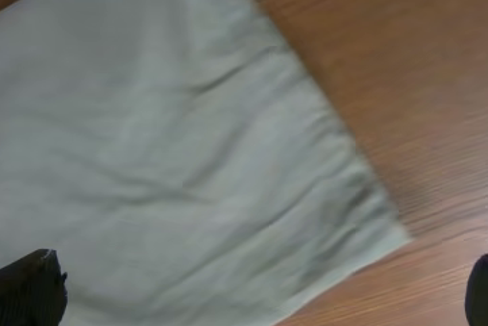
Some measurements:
In the direction the fingers point, how far is the fabric near 114,131 ahead of the jaws? Reply in plain English. Answer: 20.1 cm.
Which side of the fingers is the fabric near 114,131 on, and how far over? Reply in plain English. Answer: Roughly 10.7 cm left for the fabric near 114,131.
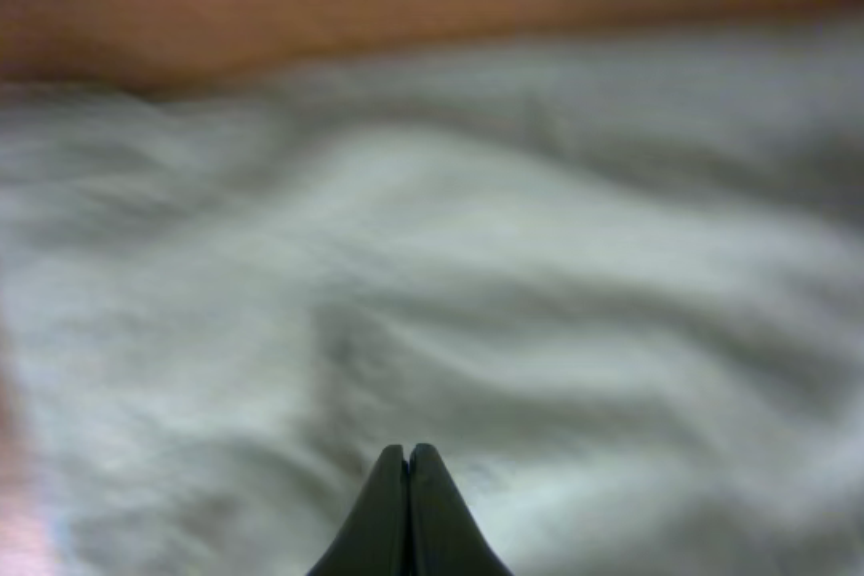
In the direction the fingers point, how far is the fabric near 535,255 ahead of the jaws? Reply in plain English. Answer: 12.6 cm.
Which side of the fingers is the fabric on, and how far over? Reply in plain English. Answer: Roughly 4.9 cm right for the fabric.
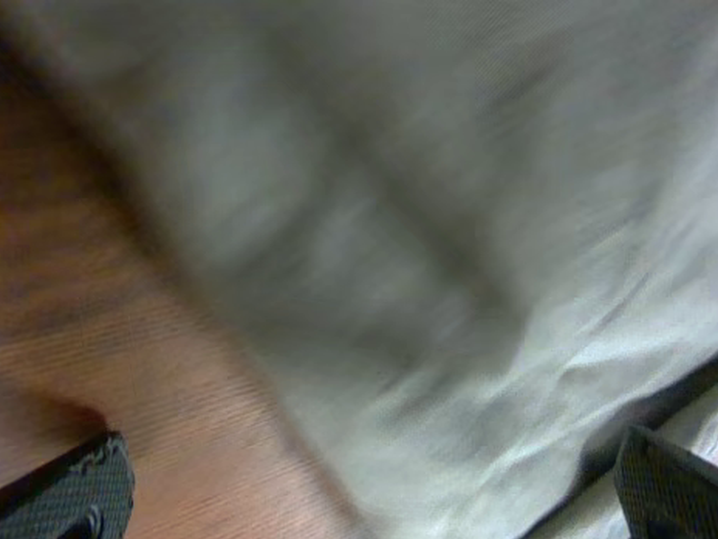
In the direction the fingers point, how far is the fabric near 418,141 ahead of the jaws? Reply in plain English. Answer: 3.7 cm.
Which side of the fingers is the fabric near 418,141 on, and how far over? Reply in plain English. Answer: Roughly 0.9 cm right for the fabric near 418,141.
